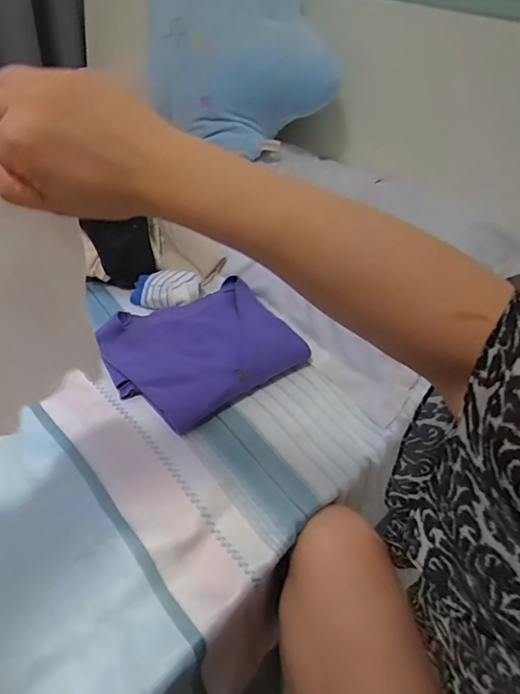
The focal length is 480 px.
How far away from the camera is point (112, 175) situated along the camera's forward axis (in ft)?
0.840

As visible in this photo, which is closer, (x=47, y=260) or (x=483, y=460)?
(x=483, y=460)

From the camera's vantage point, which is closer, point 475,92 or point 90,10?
point 475,92

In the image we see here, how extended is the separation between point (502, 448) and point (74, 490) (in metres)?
0.427

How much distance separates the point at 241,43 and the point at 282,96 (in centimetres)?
11.4

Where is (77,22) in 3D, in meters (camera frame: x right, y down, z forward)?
(-0.566, -1.003, 1.465)

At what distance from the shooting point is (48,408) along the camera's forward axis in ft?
1.956

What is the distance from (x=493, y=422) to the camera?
0.823 feet

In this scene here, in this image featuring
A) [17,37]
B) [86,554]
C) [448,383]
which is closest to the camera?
[448,383]

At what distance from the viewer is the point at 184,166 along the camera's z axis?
0.855 feet

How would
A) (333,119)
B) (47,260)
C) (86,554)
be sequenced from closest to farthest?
(47,260) < (86,554) < (333,119)

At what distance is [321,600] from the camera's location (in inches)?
18.79

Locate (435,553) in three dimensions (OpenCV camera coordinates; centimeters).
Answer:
(11.1, 13.1, 30.3)

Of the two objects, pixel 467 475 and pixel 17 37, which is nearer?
pixel 467 475

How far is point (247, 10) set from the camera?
841mm

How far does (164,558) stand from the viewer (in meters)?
0.472

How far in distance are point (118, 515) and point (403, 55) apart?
2.635ft

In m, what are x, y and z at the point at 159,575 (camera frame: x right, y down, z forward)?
(-0.097, 0.220, 0.462)

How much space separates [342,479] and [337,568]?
0.103 m

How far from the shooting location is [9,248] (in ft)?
1.072

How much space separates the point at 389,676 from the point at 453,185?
0.668 m

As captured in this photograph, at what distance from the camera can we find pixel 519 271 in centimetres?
90.6

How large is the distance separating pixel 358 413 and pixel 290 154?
61.6cm
